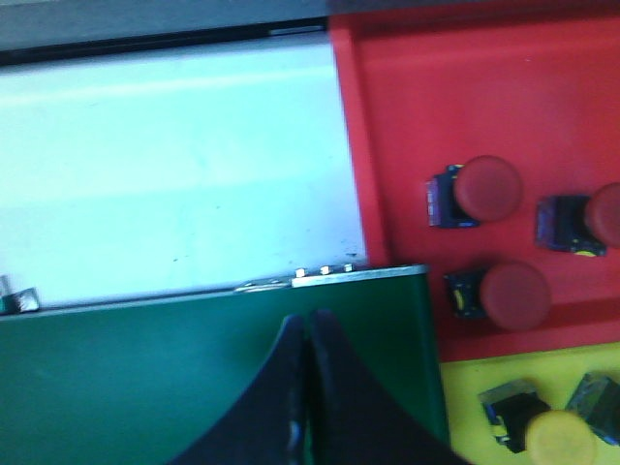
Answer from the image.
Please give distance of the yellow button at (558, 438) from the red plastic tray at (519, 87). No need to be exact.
24 centimetres.

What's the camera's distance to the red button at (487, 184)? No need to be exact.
27 centimetres.

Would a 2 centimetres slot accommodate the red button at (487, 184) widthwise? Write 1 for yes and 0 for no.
0

